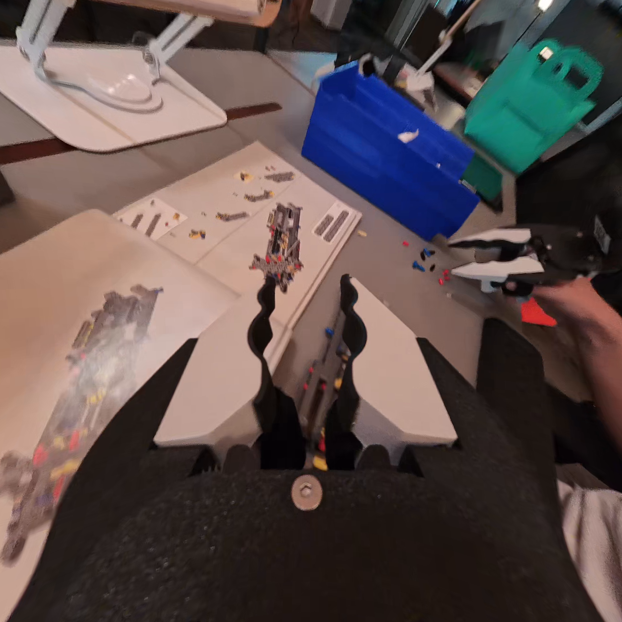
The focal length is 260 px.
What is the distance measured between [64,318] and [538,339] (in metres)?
2.543

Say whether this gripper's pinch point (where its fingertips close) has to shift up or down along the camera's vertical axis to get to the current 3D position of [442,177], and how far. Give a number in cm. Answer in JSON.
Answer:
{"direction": "up", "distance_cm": 17.7}

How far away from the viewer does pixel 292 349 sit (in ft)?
0.804

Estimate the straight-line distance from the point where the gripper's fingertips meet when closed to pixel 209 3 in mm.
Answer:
295

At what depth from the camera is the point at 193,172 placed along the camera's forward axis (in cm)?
30.8

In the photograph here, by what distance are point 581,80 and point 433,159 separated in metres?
0.954

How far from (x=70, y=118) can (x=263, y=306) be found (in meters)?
0.341

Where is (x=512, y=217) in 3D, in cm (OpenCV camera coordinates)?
(58.3, -27.1, 75.3)

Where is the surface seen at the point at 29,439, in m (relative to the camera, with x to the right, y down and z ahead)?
(-0.156, 0.071, 0.144)

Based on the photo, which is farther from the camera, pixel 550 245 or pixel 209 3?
pixel 550 245

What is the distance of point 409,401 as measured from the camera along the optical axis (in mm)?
72

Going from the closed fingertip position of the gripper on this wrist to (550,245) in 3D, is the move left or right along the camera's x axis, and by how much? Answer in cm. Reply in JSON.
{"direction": "right", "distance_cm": 31.1}

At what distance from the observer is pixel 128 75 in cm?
33.1

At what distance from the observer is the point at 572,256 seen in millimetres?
324

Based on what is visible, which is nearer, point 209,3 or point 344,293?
point 344,293

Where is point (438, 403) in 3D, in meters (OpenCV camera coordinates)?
(0.035, 0.025, 0.071)

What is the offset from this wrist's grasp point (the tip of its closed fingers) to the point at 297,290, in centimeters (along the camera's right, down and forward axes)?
(-1.4, -0.7, 12.6)

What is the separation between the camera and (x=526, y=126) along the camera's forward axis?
0.943 meters

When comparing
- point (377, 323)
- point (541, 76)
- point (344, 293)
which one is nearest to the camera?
point (377, 323)

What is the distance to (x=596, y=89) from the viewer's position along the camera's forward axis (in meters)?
4.348

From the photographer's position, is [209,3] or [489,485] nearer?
[489,485]

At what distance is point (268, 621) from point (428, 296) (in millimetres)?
392

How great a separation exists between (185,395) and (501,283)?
420 millimetres

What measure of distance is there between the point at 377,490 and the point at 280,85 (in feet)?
2.317

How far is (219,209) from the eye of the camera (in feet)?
0.956

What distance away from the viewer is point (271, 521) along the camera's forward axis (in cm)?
4.6

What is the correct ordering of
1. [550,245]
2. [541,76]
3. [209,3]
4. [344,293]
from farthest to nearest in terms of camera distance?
[541,76] → [550,245] → [209,3] → [344,293]
